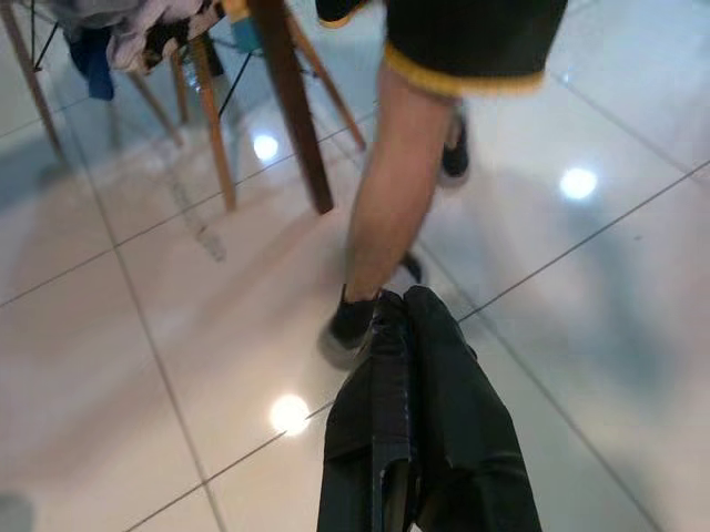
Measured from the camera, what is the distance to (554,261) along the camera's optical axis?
0.878 m

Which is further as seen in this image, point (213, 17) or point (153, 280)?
point (153, 280)

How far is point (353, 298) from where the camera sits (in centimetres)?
71.5

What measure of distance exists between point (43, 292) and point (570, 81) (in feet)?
4.210

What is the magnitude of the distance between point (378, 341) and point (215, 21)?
713 millimetres

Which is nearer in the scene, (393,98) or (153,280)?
(393,98)

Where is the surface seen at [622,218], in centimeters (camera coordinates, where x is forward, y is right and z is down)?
(90.6, 53.6, -10.0)

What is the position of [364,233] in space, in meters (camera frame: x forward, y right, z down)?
(0.578, 0.007, -0.044)

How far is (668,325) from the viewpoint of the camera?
812 mm

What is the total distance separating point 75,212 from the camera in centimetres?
100.6

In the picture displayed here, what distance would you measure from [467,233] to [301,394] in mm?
453

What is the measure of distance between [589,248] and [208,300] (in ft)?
2.500

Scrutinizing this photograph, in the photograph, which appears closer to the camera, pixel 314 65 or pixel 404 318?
pixel 404 318

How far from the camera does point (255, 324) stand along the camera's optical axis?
0.866 m

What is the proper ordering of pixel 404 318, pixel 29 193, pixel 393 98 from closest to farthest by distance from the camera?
1. pixel 404 318
2. pixel 393 98
3. pixel 29 193

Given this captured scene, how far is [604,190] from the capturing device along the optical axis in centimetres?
93.8

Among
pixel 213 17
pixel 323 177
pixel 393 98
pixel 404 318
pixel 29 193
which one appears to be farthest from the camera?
pixel 29 193

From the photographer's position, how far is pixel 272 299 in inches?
34.78

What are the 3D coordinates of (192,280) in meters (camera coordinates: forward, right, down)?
(0.912, -0.338, 0.027)

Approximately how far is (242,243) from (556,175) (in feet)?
2.245

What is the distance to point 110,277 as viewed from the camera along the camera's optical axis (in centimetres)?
92.8

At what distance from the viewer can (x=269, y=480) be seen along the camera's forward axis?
2.442 feet

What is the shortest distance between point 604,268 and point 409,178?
552mm
